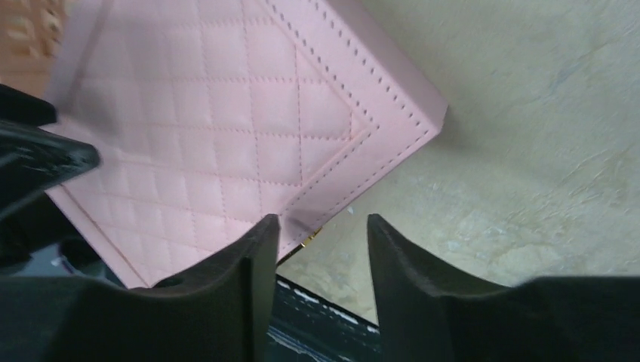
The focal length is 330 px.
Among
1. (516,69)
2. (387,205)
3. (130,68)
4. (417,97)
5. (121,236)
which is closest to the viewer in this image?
(417,97)

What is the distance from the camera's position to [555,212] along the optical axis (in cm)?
21.3

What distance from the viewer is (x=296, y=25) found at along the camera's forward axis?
0.128m

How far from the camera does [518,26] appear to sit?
188mm

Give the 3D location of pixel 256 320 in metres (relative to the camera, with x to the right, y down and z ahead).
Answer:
(-0.021, 0.040, 0.099)

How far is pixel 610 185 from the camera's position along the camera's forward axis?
0.196 m

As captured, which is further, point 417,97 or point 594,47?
point 594,47

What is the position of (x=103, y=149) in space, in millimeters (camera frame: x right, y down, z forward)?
(-133, -22, 194)

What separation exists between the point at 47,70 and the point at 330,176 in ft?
0.894

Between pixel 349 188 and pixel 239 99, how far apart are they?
6.4 centimetres

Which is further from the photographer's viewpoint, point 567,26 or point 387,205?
point 387,205

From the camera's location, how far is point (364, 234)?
0.269 m

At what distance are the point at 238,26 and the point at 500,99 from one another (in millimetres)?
160

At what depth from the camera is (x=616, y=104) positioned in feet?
0.601

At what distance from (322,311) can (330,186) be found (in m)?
0.201

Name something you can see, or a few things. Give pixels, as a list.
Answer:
- small gold clasp (312, 236)

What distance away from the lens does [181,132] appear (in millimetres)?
167

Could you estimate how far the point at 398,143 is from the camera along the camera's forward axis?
0.128m
